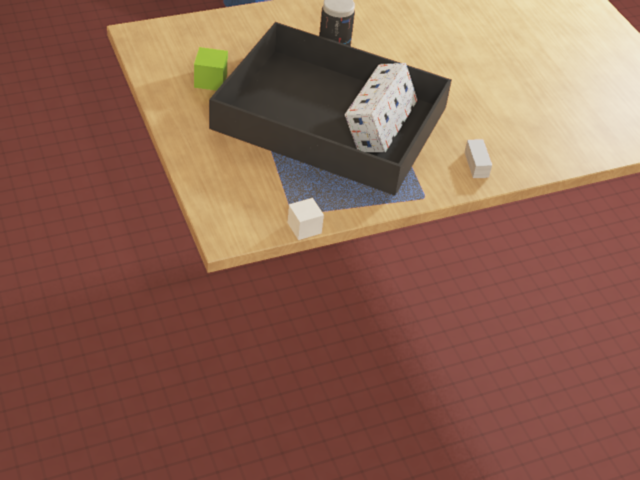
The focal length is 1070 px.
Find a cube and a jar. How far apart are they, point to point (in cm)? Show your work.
Cube: at (305, 219), depth: about 190.8 cm
Jar: at (337, 20), depth: about 222.6 cm
Difference in the image plane: about 42.5 cm
Depth difference = 222.6 - 190.8 = 31.8 cm
Distance = sqrt(difference in the image plane^2 + depth difference^2) = sqrt(42.5^2 + 31.8^2) = 53.1 cm
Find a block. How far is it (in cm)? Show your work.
Position in the image: (210, 68)
Opposite edges: (208, 89), (213, 49)
Span in pixels = sqrt((213 - 208)^2 + (89 - 49)^2) = 40 px
Real span: about 8.2 cm
Distance from the camera = focal length * real span / span in pixels = 1070 * 8.2 / 40 = 219.3 cm
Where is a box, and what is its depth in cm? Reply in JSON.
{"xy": [381, 108], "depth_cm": 206.1}
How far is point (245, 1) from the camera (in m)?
3.674
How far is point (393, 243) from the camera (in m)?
3.160
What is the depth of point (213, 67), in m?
2.171
